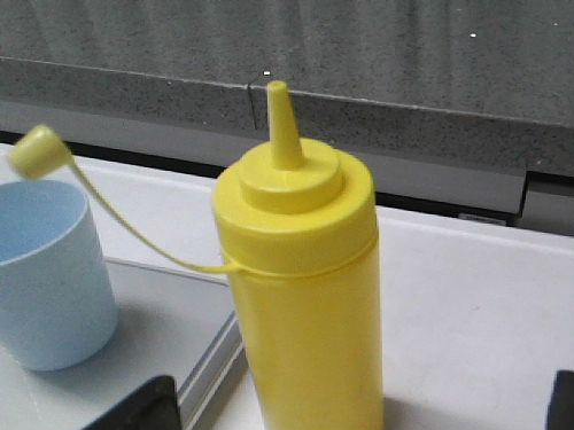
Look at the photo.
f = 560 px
A curtain is raised over the photo from its bottom edge. Which of the light blue cup at x=57, y=301 or the yellow seasoning bottle at x=294, y=203 gets covered first?

the light blue cup

If this image had been mistakenly mirrored left-to-right, on which side of the light blue cup at x=57, y=301 would the yellow seasoning bottle at x=294, y=203 appear, left or right?

left

Knock the yellow seasoning bottle at x=294, y=203 into the light blue cup at x=57, y=301: which way does the light blue cup at x=57, y=301 go on camera, left or right?

left

